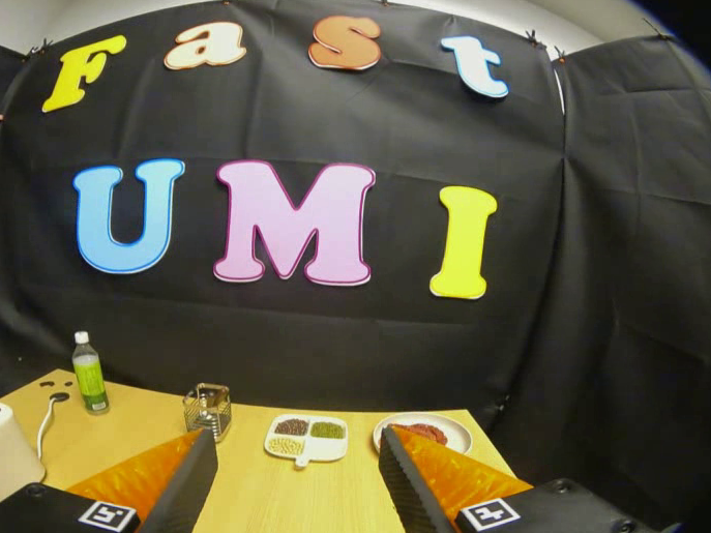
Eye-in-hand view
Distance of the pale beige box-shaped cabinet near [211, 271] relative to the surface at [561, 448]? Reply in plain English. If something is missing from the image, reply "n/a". n/a
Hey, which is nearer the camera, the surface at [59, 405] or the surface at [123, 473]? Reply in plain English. The surface at [123, 473], it seems.
